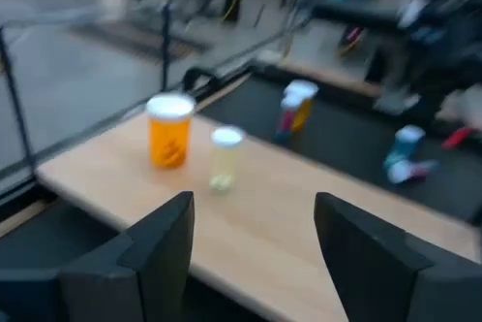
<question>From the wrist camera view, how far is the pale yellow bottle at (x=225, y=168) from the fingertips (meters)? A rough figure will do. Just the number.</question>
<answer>0.25</answer>
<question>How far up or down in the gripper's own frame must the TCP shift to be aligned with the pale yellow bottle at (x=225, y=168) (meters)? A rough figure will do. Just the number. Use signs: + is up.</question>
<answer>-0.09</answer>
